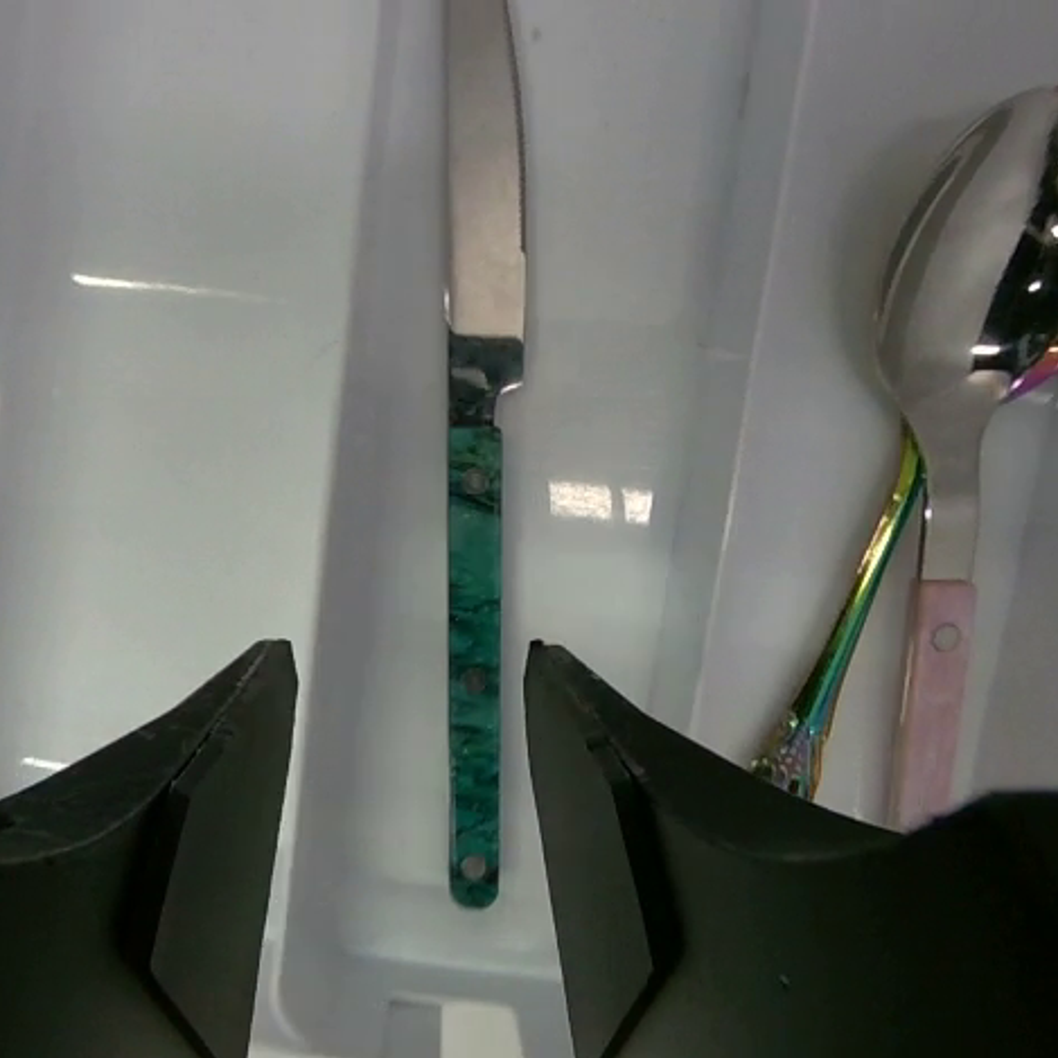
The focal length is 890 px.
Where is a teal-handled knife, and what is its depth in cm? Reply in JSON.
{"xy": [486, 134], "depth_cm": 19.5}
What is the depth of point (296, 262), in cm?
20.3
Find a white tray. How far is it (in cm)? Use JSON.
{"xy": [165, 422], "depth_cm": 21.0}
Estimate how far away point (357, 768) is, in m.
0.219
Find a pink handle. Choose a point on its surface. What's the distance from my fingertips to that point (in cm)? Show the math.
Where the fingertips would meet: at (405, 662), depth ≈ 14.9 cm
Pink handle: at (941, 630), depth ≈ 19.5 cm
Ahead = object depth − fingertip depth = 19.5 − 14.9 = 4.6 cm
Right of the fingertips ≈ 11.9 cm
Down from the fingertips ≈ 0.0 cm
Distance = √(ahead² + right² + down²) = √(4.6² + 11.9² + 0.0²) = 12.8 cm
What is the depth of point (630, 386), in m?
0.203
